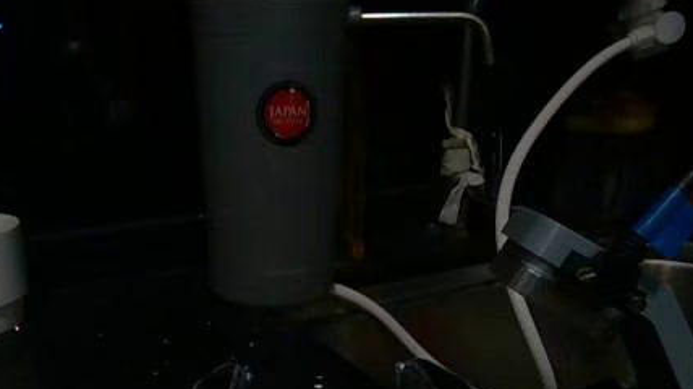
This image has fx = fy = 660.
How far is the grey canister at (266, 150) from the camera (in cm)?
54.0
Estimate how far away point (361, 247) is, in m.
0.649
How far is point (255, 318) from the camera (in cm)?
54.1
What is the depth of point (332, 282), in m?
0.594
